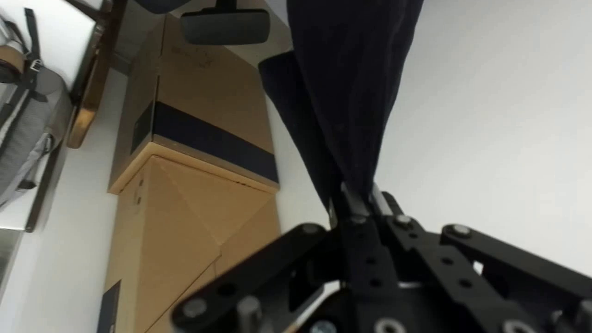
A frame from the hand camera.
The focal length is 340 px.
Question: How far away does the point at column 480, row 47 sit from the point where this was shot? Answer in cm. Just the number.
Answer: 94.6

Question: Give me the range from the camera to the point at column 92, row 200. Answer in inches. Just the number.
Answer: 47.6

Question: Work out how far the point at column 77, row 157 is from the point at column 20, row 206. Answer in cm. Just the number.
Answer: 25.4

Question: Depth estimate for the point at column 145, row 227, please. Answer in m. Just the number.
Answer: 0.966

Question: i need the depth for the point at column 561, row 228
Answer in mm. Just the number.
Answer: 685

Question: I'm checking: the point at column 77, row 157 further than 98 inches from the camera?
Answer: No

